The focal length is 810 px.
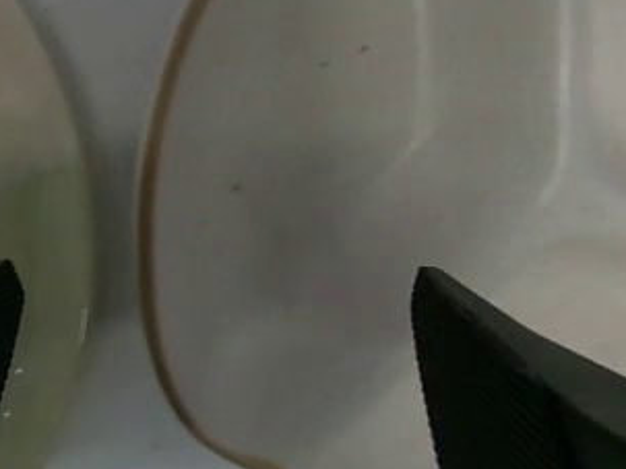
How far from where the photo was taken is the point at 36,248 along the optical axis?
170 millimetres

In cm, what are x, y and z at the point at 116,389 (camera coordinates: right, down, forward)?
(-4.8, 3.7, 19.5)

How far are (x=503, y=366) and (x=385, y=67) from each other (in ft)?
0.372

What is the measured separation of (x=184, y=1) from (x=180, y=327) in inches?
3.06

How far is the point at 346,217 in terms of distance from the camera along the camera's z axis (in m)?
0.207

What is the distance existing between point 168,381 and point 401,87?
93 millimetres

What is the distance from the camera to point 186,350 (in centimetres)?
20.0

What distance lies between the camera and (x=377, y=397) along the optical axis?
0.761ft

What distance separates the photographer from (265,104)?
0.187 m

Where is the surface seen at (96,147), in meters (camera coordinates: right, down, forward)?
(-0.047, -0.019, 0.173)

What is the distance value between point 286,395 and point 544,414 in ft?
0.450

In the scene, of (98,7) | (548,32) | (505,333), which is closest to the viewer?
(505,333)

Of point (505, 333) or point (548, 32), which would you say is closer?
point (505, 333)

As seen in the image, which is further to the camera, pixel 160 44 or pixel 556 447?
pixel 160 44

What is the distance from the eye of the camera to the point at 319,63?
0.621ft

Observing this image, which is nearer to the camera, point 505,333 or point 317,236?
point 505,333

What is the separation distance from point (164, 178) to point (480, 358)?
0.097 meters

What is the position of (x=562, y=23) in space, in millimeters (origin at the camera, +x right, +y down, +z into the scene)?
(66, -56, 217)

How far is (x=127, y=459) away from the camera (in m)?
0.203

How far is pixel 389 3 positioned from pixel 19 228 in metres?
0.100

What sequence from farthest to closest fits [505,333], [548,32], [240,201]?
[548,32] > [240,201] > [505,333]

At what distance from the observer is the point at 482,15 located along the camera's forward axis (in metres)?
0.205

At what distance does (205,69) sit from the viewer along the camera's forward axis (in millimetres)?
178
